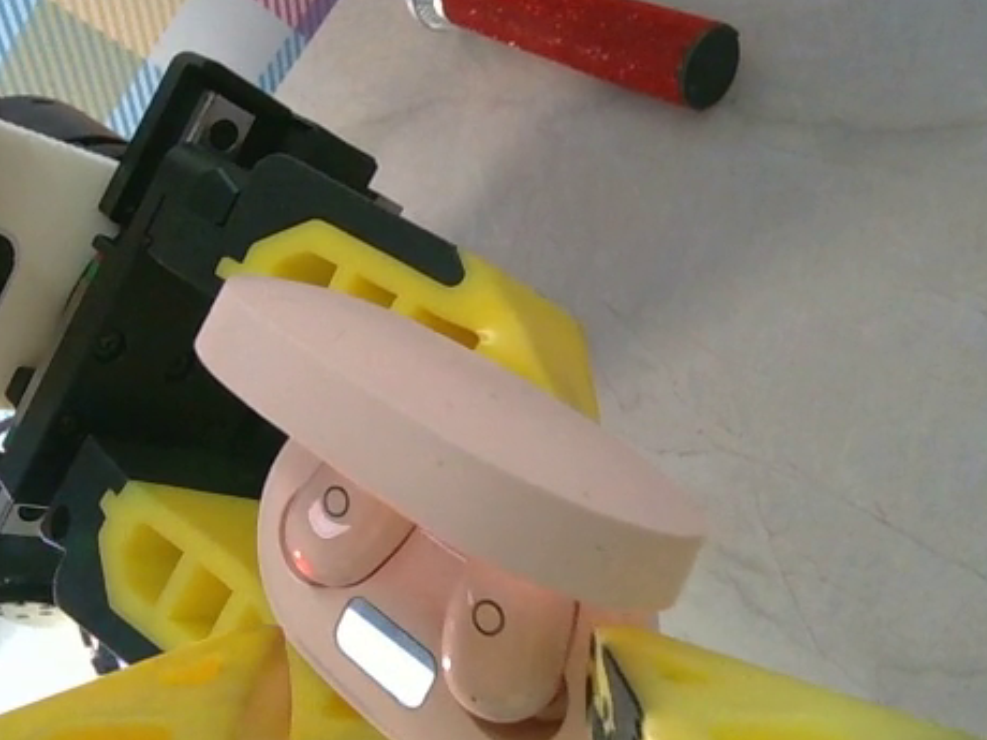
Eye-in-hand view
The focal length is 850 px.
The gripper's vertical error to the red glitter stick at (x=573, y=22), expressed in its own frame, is 3.6 centimetres up.
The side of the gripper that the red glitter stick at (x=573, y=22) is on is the right.
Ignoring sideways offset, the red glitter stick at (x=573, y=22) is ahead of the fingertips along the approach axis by 37.6 centimetres.
